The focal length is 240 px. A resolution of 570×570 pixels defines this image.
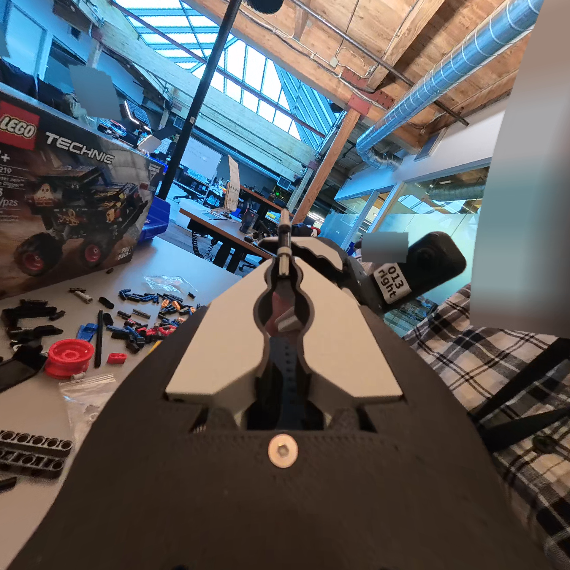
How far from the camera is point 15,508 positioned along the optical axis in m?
0.133

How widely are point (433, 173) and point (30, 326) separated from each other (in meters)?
4.148

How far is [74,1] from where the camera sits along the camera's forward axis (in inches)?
187.26

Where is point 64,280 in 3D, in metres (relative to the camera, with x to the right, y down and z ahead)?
(-0.292, -0.005, 0.317)

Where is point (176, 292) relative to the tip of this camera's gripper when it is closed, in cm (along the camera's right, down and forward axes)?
(-20.0, 2.9, 28.7)

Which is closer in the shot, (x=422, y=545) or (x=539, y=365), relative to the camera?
(x=422, y=545)

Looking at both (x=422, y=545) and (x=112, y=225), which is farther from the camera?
(x=112, y=225)

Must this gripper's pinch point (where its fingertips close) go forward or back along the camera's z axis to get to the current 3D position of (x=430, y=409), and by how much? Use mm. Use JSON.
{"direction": "back", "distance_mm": 91}

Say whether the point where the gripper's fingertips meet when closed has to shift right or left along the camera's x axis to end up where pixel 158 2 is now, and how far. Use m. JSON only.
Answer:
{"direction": "left", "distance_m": 2.502}

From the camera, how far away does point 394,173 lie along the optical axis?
178.56 inches

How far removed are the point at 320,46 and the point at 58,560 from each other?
16.156 ft

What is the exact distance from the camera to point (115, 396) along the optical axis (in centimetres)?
6.3

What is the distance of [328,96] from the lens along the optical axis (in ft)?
12.248

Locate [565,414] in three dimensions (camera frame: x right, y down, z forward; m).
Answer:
(0.218, 0.101, 0.185)

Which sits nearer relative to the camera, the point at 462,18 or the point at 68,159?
the point at 68,159

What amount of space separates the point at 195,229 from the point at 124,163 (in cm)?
153.8

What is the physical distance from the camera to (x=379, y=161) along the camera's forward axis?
175.10 inches

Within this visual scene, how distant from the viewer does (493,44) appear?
1.640 metres

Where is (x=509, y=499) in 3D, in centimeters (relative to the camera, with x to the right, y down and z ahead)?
(16.9, 16.2, 18.0)

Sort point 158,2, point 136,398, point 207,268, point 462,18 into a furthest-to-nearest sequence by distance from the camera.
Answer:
point 158,2, point 462,18, point 207,268, point 136,398

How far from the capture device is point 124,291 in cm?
35.6

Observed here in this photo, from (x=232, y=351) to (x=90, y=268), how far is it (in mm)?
393

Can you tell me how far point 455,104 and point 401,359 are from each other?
15.801 feet

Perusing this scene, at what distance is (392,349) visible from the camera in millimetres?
76

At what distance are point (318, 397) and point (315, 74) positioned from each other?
474.4 cm

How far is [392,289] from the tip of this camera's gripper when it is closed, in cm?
14.7

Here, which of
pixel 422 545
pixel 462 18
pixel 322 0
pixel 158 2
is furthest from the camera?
pixel 158 2
